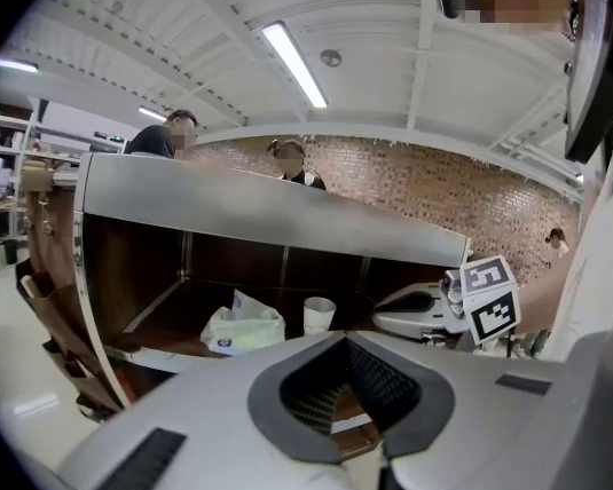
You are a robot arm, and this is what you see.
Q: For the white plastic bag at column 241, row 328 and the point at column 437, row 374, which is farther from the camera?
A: The white plastic bag at column 241, row 328.
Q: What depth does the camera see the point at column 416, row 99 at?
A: Roughly 133.0 cm.
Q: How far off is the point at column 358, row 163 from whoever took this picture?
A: Roughly 220.6 cm.
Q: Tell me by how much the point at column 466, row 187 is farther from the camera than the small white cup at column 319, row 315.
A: Roughly 129.3 cm.
